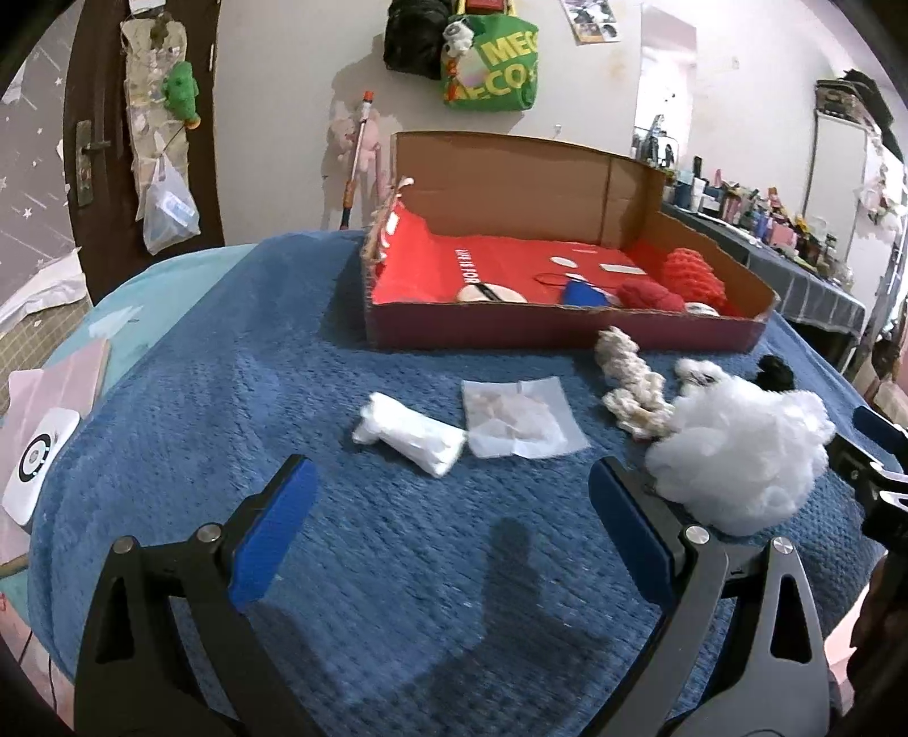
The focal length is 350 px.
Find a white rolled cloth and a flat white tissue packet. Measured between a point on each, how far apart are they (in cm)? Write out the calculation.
White rolled cloth: pixel (409, 434), depth: about 15.0 cm
Flat white tissue packet: pixel (517, 420), depth: about 16.9 cm
Difference across the image: about 5.1 cm
Depth difference = 16.9 - 15.0 = 1.9 cm
Distance = sqrt(difference across the image^2 + depth difference^2) = sqrt(5.1^2 + 1.9^2) = 5.4 cm
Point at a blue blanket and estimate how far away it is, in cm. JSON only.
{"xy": [398, 567], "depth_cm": 11.4}
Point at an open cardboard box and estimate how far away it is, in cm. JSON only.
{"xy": [568, 335], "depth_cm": 22.2}
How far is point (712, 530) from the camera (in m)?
0.119
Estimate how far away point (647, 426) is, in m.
0.171
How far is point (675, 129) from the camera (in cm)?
100.6
